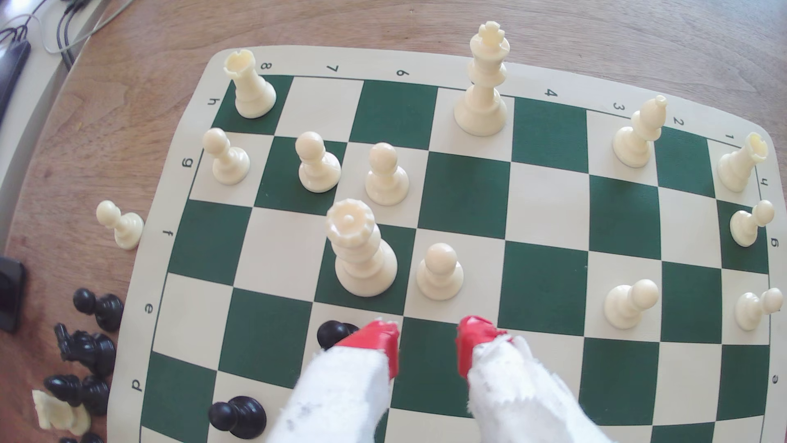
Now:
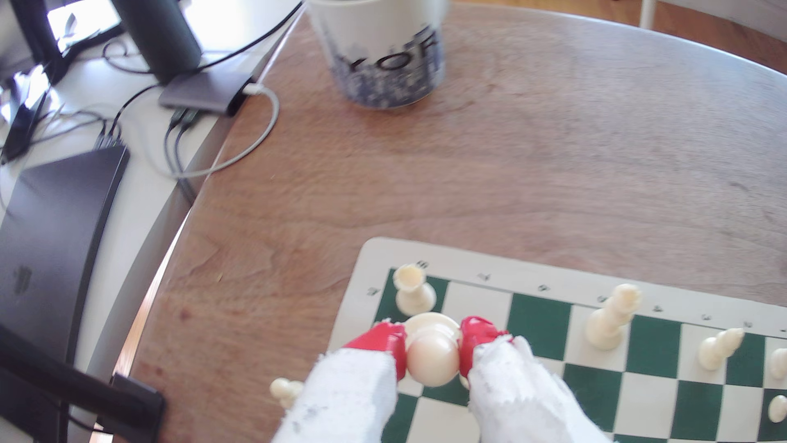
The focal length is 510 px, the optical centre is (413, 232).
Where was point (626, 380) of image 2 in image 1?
[514, 172]
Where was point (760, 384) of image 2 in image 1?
[711, 194]
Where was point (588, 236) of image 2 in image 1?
[457, 23]
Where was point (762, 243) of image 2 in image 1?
[685, 45]
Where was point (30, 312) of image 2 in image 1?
out of view
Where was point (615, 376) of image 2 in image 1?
[501, 168]
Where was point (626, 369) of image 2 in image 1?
[513, 159]
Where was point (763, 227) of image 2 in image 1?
[684, 30]
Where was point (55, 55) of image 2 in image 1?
out of view
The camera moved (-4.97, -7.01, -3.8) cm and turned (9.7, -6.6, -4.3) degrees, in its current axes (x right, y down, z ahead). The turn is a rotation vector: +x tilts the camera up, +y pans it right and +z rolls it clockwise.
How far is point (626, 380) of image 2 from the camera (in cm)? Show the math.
In image 1: (514, 172)
Lens distortion: too large to triangulate
Depth by eye ~ 25.6 cm
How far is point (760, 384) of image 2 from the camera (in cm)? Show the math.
In image 1: (711, 194)
Lens distortion: too large to triangulate
Depth by eye ~ 23.6 cm
